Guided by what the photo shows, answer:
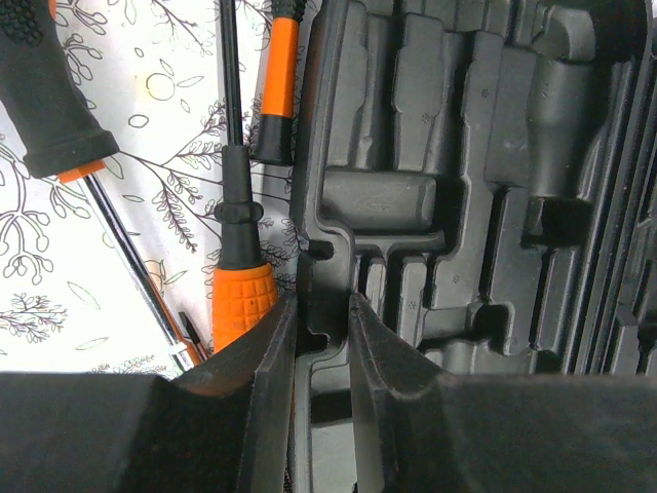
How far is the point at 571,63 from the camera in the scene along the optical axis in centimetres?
16.7

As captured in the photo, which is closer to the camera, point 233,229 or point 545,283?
point 233,229

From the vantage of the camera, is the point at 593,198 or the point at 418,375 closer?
the point at 418,375

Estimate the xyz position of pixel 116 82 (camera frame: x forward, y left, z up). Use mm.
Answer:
(128, 69, 55)

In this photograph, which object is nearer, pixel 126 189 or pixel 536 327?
pixel 126 189

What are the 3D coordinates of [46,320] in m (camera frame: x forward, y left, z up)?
(0.136, 0.098, -0.024)

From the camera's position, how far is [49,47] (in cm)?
10.4

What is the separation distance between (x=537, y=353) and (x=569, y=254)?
5.2cm

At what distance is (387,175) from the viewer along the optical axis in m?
0.149

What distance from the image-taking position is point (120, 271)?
0.141 m

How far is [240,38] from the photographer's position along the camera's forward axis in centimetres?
13.8

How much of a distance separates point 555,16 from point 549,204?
78 mm

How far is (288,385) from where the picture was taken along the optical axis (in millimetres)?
124

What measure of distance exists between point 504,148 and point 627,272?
0.103 meters

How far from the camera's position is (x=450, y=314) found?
0.173 m

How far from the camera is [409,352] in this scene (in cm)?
9.0

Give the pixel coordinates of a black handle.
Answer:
(51, 92)

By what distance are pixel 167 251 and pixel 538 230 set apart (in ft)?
0.529
